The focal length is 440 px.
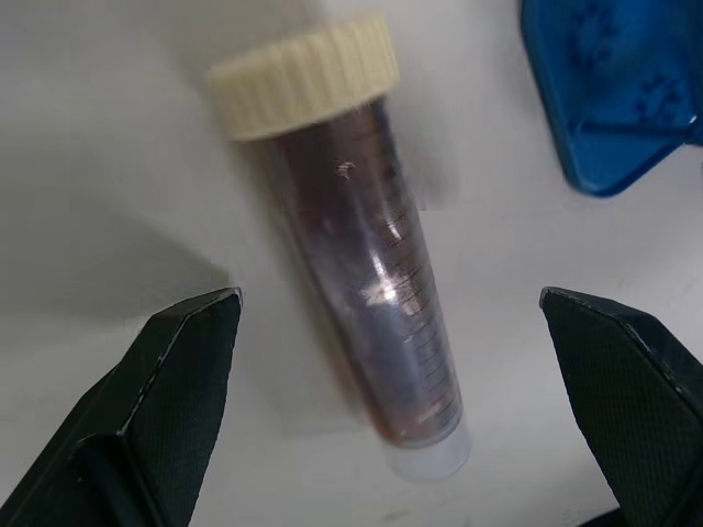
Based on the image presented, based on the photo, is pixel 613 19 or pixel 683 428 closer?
pixel 683 428

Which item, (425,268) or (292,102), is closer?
(292,102)

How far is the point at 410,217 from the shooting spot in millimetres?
105

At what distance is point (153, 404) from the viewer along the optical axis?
62 millimetres

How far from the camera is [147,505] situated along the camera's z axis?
0.198ft

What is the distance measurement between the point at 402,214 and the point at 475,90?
1.55 inches

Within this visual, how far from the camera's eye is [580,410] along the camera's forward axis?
86 millimetres

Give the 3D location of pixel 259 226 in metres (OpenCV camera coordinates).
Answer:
(-0.022, -0.009, 0.101)

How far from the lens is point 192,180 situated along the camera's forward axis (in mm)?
93

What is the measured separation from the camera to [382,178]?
92mm

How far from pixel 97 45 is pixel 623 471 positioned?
12.0 cm

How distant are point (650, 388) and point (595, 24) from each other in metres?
0.088

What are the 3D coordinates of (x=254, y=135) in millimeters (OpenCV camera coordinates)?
(-19, -25, 83)

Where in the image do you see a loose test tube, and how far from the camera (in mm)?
(364, 264), 98 mm

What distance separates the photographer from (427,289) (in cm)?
11.5

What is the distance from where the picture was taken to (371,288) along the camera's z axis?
0.334ft

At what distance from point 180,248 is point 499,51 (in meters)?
0.092

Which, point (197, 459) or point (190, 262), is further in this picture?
point (190, 262)
